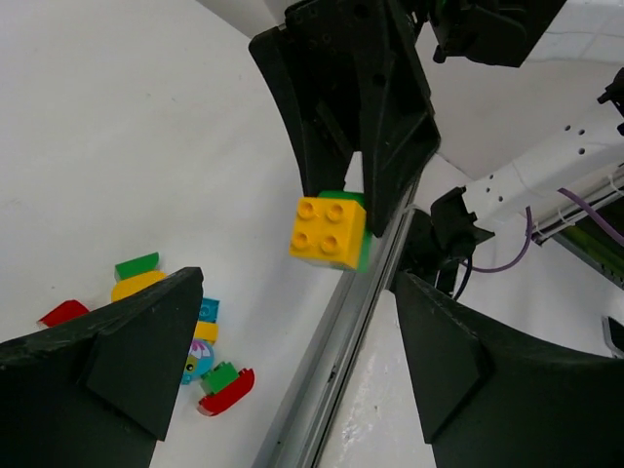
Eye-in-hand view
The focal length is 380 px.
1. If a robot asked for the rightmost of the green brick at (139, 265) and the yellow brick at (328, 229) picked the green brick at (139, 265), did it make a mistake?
yes
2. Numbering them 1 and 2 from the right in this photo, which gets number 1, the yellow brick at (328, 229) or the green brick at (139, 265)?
the yellow brick
